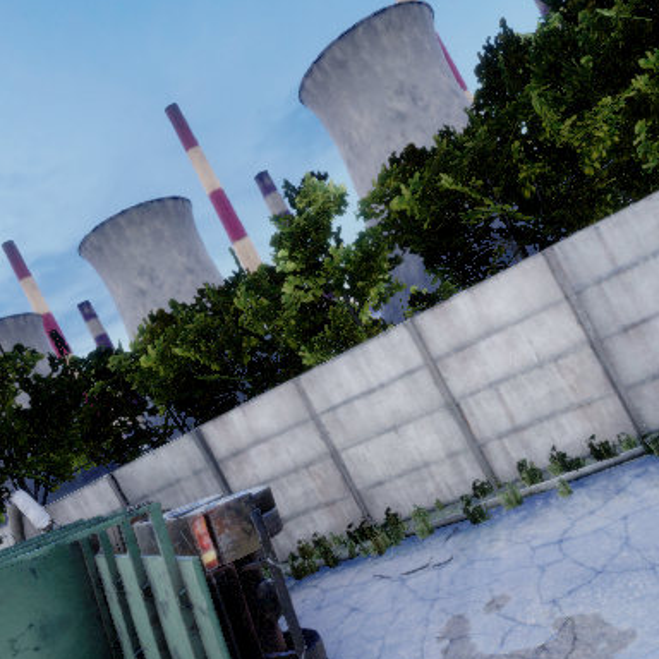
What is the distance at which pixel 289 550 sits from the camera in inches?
491

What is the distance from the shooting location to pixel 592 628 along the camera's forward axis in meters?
5.93

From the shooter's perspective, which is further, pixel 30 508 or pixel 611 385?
pixel 30 508

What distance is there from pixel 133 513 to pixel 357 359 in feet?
19.9

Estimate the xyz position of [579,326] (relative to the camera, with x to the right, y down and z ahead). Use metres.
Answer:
(4.41, -0.02, 10.03)

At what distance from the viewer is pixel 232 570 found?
6.48m

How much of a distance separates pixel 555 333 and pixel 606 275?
4.30 feet

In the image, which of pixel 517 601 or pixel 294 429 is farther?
pixel 294 429

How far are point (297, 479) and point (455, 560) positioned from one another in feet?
14.2

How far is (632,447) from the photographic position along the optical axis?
31.4 feet

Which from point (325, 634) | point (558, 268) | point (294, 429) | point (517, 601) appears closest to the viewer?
point (517, 601)

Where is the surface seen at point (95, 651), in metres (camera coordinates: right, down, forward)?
(-4.41, 6.04, 9.83)

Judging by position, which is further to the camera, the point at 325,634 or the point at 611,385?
the point at 611,385

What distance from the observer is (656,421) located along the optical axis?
388 inches

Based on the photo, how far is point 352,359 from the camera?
11.3 m

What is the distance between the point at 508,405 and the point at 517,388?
37 centimetres

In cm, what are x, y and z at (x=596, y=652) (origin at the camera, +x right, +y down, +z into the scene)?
(269, 329, 558)

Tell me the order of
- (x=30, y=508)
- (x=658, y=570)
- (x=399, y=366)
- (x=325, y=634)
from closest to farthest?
(x=658, y=570) < (x=325, y=634) < (x=399, y=366) < (x=30, y=508)

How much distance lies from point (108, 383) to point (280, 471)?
36.8 feet

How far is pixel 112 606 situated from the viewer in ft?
30.2

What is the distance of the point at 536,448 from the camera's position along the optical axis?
34.5ft

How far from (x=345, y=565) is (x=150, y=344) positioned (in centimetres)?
782

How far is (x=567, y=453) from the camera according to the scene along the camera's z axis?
10.4 metres
